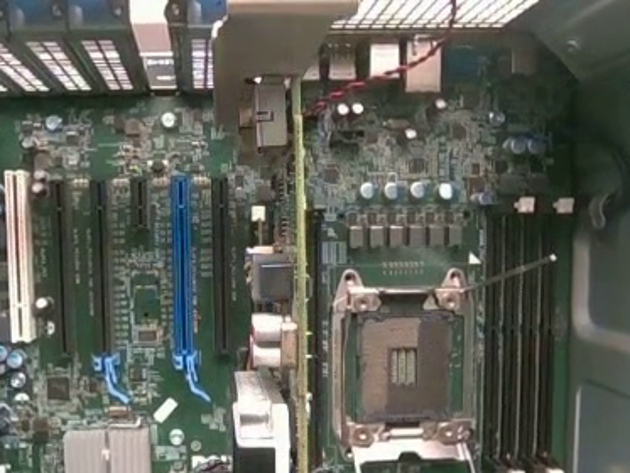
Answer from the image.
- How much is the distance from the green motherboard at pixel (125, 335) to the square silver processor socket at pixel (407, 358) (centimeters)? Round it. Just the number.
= 15
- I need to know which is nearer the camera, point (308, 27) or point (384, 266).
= point (308, 27)
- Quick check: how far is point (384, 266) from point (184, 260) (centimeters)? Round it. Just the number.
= 10
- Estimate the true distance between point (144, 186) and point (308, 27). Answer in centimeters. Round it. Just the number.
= 22
